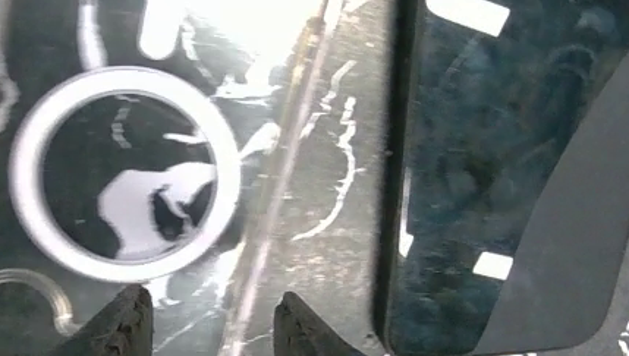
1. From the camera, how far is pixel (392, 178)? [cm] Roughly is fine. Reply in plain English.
17cm or so.
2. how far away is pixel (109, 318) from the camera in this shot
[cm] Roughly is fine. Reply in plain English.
It's 11cm away.
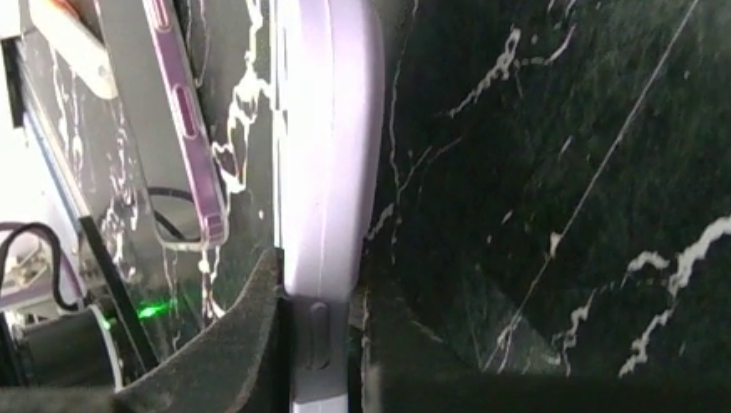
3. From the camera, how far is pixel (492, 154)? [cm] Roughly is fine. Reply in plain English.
14cm or so.
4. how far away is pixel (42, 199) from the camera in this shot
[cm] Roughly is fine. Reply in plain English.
It's 72cm away.
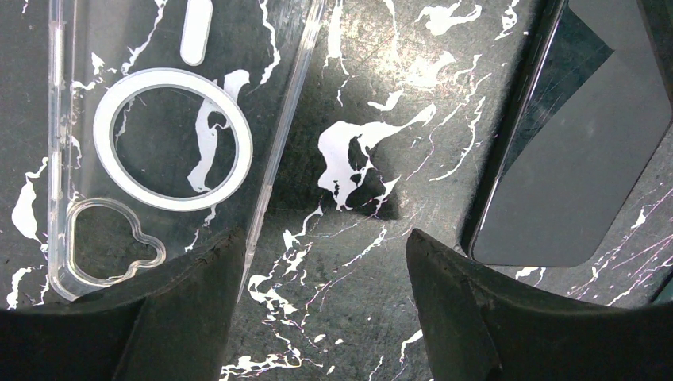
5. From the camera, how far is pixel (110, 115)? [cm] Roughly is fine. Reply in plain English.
12cm or so.
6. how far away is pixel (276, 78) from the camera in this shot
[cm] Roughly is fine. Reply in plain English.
It's 12cm away.
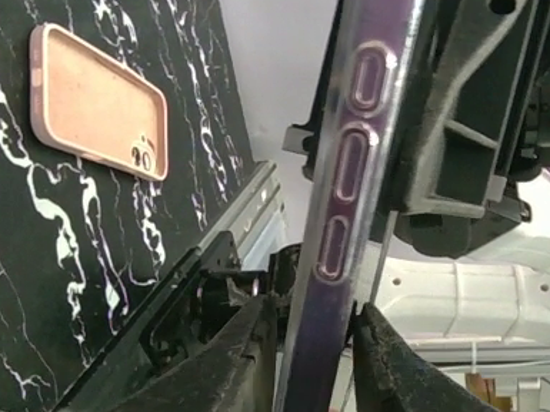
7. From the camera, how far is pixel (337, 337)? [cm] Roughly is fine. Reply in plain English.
11cm or so.
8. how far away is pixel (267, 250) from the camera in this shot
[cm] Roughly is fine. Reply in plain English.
It's 77cm away.
